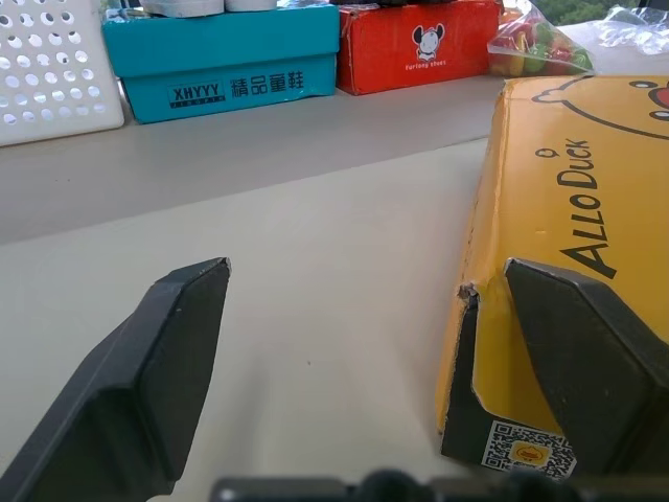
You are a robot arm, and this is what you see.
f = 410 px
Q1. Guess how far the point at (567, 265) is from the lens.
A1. 105 millimeters

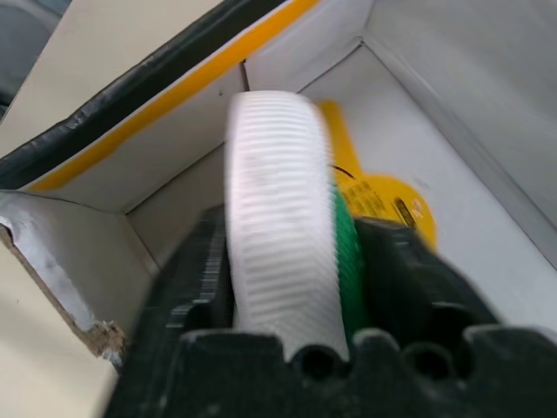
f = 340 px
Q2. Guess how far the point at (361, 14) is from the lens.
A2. 133 millimeters

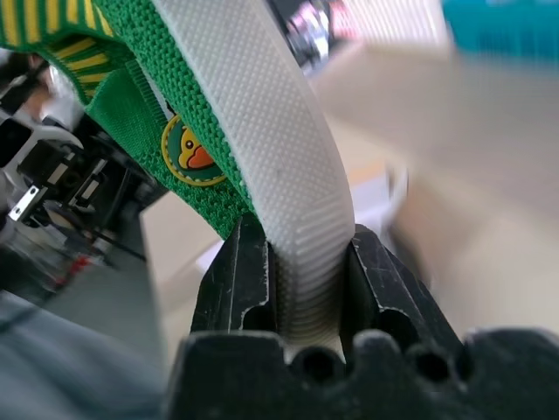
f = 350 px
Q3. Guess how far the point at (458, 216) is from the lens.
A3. 294 millimeters

